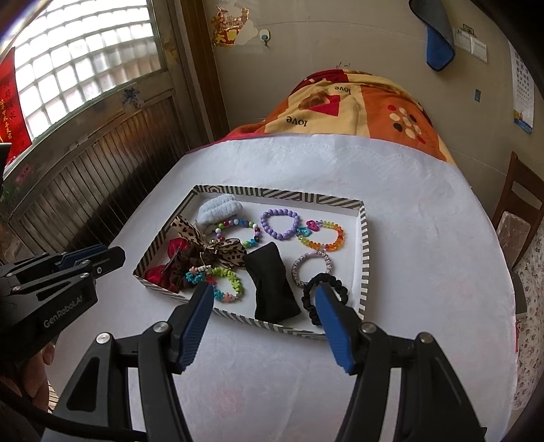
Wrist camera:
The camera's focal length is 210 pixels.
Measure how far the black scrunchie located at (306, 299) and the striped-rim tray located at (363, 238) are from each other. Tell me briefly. Straight line: 4.9 in.
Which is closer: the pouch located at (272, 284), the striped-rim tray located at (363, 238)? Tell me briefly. Looks like the pouch.
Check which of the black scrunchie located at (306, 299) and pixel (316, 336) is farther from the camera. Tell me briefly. The black scrunchie located at (306, 299) is further.
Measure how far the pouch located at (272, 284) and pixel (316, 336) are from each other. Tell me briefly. ~3.2 in
